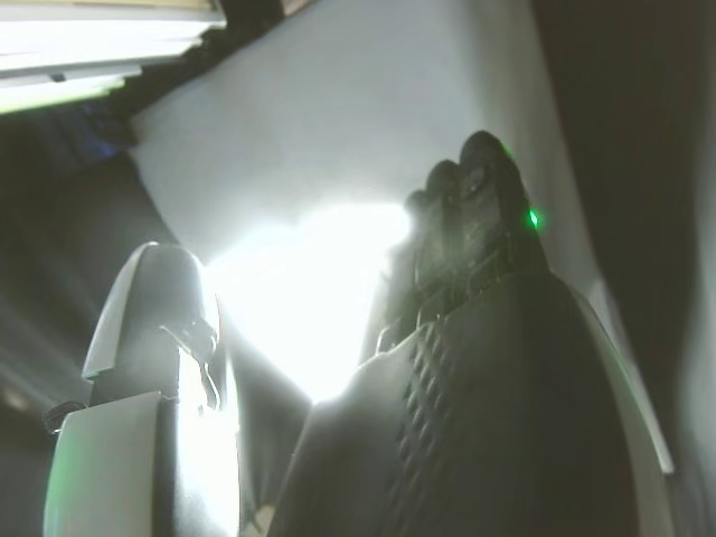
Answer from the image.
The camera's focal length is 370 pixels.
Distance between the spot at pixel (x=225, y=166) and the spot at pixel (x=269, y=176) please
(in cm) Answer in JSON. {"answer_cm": 6.4}
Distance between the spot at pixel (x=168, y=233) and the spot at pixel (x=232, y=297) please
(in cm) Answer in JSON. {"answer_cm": 13.6}
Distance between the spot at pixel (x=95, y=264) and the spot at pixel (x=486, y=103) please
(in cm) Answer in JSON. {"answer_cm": 68.8}
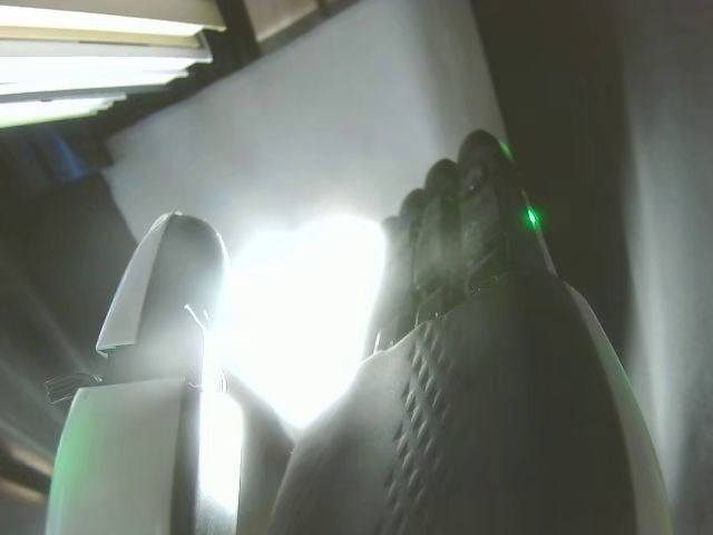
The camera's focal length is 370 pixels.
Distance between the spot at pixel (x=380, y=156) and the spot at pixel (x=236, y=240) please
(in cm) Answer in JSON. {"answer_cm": 24.5}
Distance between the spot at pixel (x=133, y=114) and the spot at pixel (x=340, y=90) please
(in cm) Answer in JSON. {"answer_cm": 28.5}
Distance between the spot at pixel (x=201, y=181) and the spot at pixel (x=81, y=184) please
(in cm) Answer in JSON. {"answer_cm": 20.8}
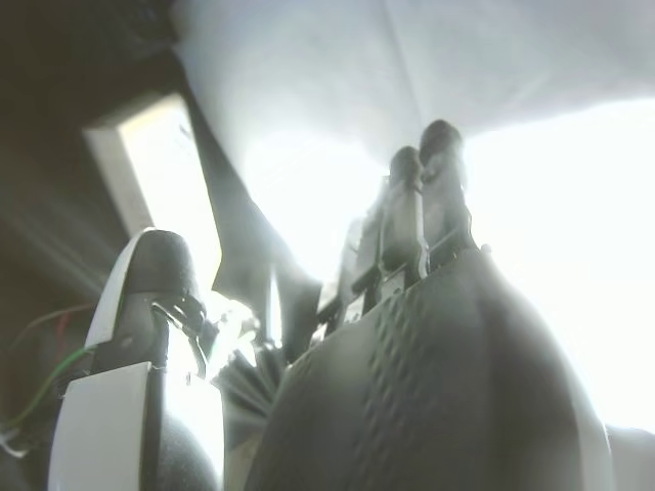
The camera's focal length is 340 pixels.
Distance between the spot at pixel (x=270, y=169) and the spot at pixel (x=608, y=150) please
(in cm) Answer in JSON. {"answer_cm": 36.6}
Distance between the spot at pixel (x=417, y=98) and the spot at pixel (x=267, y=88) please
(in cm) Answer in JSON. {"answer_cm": 17.5}
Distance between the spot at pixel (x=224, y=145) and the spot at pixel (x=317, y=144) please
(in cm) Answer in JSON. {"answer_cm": 16.3}
